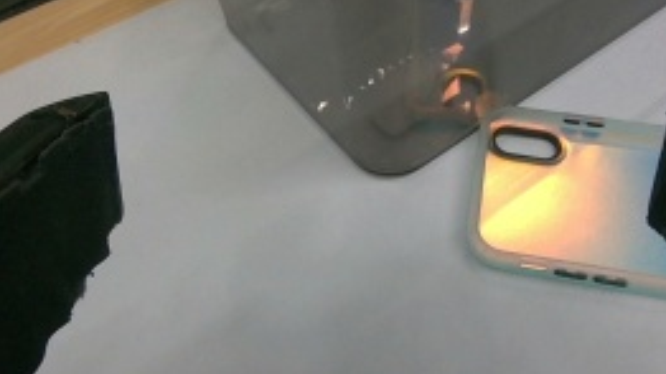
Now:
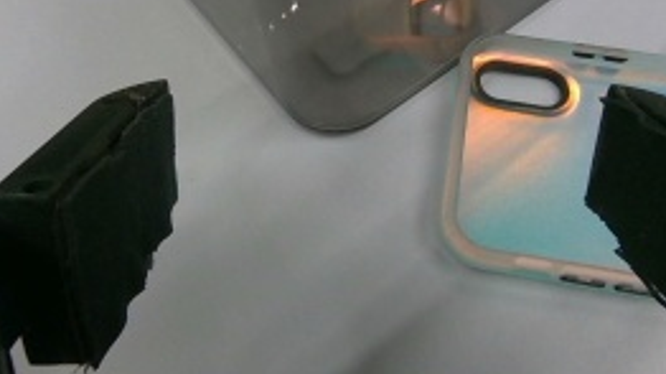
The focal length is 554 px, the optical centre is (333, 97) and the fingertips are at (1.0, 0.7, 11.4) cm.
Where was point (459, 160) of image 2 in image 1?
[480, 194]
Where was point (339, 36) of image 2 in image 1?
[394, 108]
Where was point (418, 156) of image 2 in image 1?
[450, 191]
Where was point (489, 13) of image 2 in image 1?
[502, 93]
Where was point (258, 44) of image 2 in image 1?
[334, 113]
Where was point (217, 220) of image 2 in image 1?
[299, 236]
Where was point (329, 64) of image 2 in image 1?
[384, 129]
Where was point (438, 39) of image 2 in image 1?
[464, 110]
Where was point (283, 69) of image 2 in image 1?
[351, 132]
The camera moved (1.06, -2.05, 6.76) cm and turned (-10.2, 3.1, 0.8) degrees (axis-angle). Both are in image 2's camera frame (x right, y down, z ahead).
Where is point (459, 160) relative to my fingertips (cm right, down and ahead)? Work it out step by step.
Same point in image 1: (480, 194)
Lens distortion: small
Corrected for the turn = (480, 194) rotated by (10.2, -3.1, -0.8) degrees = (447, 92)
Shift in y = 92 - 160 = -68 px
Pixels from centre = 92 - 97 = -5 px
Depth = (focal length * move down - pixels from centre * move ahead) / shift = (554 * (-2.05) - (-5) * 6.76) / (-68) = (-1135.7 - (-33.8)) / (-68) = -1101.9 / (-68) = 16.2 cm
Right of the camera = (x - centre x) * depth / focal length = (459 - 333) * 16.2 / 554 = 3.7 cm
Down from the camera = (y - centre y) * depth / focal length = (160 - 97) * 16.2 / 554 = 1.8 cm
From the fingertips = (right, down, depth) - fingertips = (3.7, 1.8, 16.2) - (1.0, 0.7, 11.4) = (2.7, 1.1, 4.8) cm
If I closed now, would that point be between the fingertips? no
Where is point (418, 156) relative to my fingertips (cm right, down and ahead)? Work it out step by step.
Same point in image 1: (450, 191)
Lens distortion: small
Corrected for the turn = (450, 191) rotated by (10.2, -3.1, -0.8) degrees = (418, 90)
Shift in y = 90 - 156 = -66 px
Pixels from centre = 90 - 97 = -7 px
Depth = (focal length * move down - pixels from centre * move ahead) / shift = (554 * (-2.05) - (-7) * 6.76) / (-66) = (-1135.7 - (-47.32)) / (-66) = -1088.38 / (-66) = 16.5 cm
Right of the camera = (x - centre x) * depth / focal length = (418 - 333) * 16.5 / 554 = 2.5 cm
Down from the camera = (y - centre y) * depth / focal length = (156 - 97) * 16.5 / 554 = 1.8 cm
From the fingertips = (right, down, depth) - fingertips = (2.5, 1.8, 16.5) - (1.0, 0.7, 11.4) = (1.5, 1.1, 5.1) cm
If I closed now, would that point be between the fingertips? no
